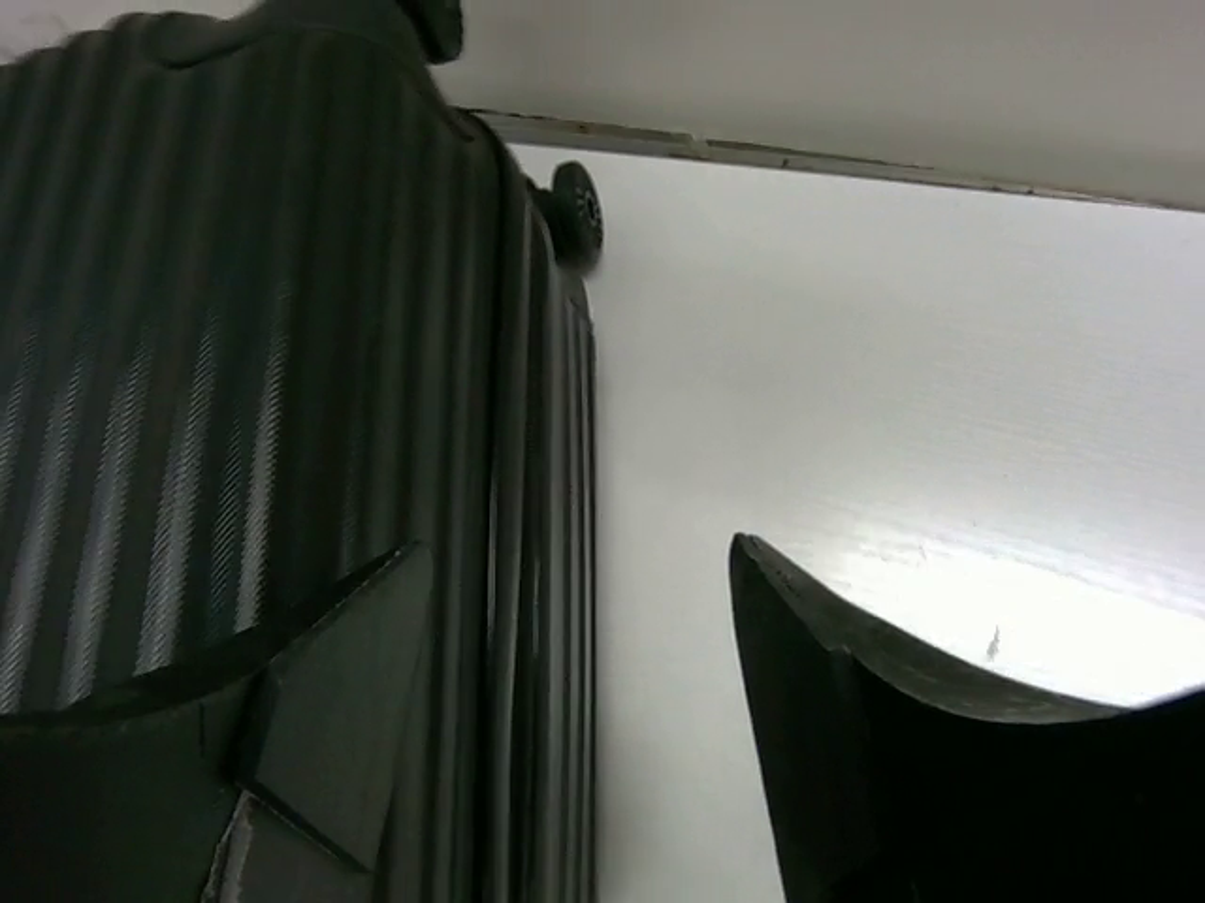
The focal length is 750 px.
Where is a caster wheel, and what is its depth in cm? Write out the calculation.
Location: (575, 211)
Endpoints: (554, 170), (593, 268)
Apparent size = sqrt((593 - 554)^2 + (268 - 170)^2) = 105 px
True size: about 5.3 cm
Depth = focal length * true size / apparent size = 750 * 5.3 / 105 = 37.9 cm
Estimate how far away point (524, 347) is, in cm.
23.9
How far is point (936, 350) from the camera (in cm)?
35.6
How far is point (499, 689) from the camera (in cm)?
20.1
